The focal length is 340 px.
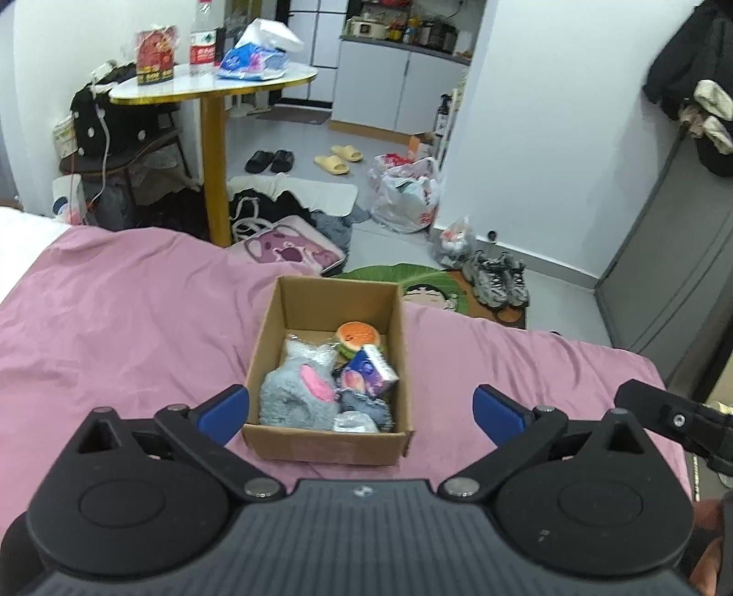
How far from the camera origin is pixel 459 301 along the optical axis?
117.2 cm

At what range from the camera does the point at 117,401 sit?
0.322m

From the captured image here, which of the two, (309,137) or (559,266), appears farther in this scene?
(309,137)

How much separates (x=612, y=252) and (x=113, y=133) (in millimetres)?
2031

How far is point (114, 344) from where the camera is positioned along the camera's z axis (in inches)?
14.73

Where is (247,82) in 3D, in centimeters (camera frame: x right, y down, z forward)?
(-22.6, -44.5, 54.4)

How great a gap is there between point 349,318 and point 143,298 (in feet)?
1.017

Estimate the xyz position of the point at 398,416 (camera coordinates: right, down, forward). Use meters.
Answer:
(0.035, 0.103, 0.308)

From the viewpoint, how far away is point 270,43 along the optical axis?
537 mm

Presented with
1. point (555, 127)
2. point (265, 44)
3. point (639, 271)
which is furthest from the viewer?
point (639, 271)

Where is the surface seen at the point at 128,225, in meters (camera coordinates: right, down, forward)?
(-0.840, -0.292, 0.993)

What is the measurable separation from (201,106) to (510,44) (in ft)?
3.207

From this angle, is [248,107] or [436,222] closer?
[436,222]

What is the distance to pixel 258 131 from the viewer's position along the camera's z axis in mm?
2078

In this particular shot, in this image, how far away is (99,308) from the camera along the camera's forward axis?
0.404m

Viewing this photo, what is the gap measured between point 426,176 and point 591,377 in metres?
1.113

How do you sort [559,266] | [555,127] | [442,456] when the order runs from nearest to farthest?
[442,456]
[555,127]
[559,266]

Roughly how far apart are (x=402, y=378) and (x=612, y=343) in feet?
4.335

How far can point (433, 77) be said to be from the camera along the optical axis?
5.926ft

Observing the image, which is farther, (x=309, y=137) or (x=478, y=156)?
(x=309, y=137)

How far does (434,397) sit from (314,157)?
177.1 cm

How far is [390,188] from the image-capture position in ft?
4.186

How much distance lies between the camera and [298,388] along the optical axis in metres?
0.302
